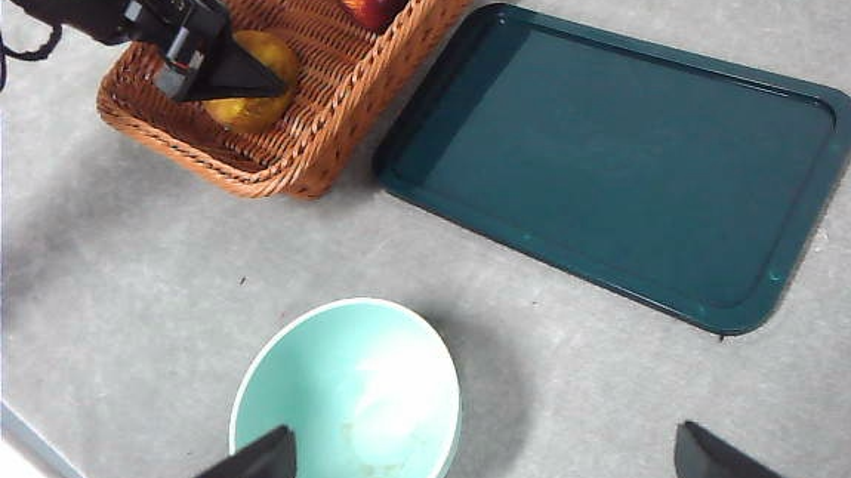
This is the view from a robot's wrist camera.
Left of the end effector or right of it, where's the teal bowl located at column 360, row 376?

left

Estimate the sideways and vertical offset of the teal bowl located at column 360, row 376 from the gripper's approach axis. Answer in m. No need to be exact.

left 0.07, down 0.12

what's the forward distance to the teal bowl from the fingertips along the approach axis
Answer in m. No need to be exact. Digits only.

0.24

